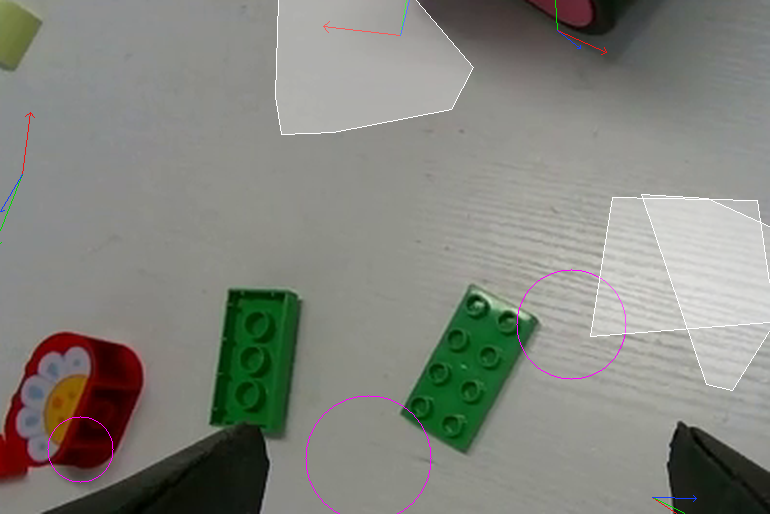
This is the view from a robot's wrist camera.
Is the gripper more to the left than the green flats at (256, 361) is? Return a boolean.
false

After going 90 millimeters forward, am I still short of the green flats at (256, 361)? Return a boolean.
true

